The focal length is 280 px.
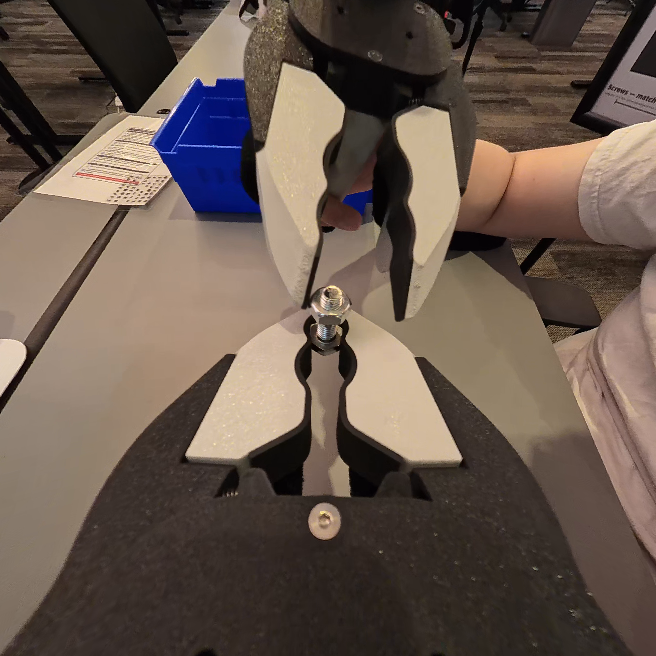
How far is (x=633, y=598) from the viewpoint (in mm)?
206

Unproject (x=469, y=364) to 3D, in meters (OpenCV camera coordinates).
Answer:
(0.156, 0.041, 0.304)

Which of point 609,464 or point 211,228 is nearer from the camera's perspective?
point 609,464

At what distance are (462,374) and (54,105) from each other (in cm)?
349.1

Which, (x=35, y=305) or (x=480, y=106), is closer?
(x=35, y=305)

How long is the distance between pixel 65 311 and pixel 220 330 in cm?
19.5

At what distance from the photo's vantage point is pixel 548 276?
4.364ft

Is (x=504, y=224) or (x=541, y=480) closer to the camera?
(x=541, y=480)

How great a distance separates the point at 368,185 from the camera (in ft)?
0.580

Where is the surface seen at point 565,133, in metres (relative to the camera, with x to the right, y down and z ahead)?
(1.738, -1.421, 2.011)

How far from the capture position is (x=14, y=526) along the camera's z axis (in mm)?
223

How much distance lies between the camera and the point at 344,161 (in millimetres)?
147

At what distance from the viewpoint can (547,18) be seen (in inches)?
107.59

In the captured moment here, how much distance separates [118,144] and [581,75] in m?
3.949

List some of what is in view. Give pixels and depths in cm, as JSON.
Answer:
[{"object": "silver nut", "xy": [330, 307], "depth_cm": 9.3}, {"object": "grey table", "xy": [142, 284], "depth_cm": 35.5}, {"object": "silver bolt", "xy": [325, 329], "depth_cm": 10.6}, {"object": "blue bin", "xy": [209, 152], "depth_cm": 34.1}, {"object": "printed sheet", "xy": [113, 166], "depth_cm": 48.9}]

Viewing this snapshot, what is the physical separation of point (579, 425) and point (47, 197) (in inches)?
30.91

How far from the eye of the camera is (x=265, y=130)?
0.316ft

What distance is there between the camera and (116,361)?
0.980ft
